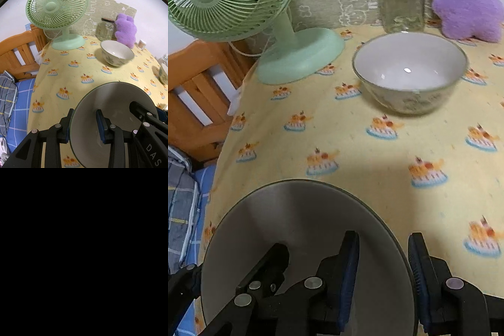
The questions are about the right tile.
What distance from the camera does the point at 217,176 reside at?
296mm

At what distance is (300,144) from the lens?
284 millimetres

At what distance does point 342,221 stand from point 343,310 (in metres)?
0.052

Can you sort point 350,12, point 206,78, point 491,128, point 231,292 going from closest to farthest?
point 231,292 < point 491,128 < point 350,12 < point 206,78

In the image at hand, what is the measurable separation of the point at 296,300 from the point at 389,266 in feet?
0.143

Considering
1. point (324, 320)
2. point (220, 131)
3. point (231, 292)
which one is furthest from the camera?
point (220, 131)

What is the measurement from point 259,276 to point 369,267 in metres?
0.062

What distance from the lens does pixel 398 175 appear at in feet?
0.750

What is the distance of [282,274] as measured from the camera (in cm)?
14.0

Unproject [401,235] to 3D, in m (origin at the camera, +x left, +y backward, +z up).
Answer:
(-0.058, -0.197, -0.061)

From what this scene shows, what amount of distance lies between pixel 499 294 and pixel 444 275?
0.135 metres

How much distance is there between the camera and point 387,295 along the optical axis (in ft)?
0.309

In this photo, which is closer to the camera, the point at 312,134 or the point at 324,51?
the point at 312,134

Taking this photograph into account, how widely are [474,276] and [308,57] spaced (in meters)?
0.386

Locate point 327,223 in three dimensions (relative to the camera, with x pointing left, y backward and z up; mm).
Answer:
(5, -124, -30)

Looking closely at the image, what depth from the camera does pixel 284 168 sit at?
0.891ft

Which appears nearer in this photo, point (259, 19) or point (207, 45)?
point (259, 19)

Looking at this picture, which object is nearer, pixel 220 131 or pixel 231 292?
pixel 231 292

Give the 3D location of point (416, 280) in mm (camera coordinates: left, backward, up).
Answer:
(-31, -81, -45)

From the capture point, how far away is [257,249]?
5.34 inches

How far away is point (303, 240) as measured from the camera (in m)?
0.137

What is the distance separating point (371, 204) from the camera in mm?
221

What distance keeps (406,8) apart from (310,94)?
221mm
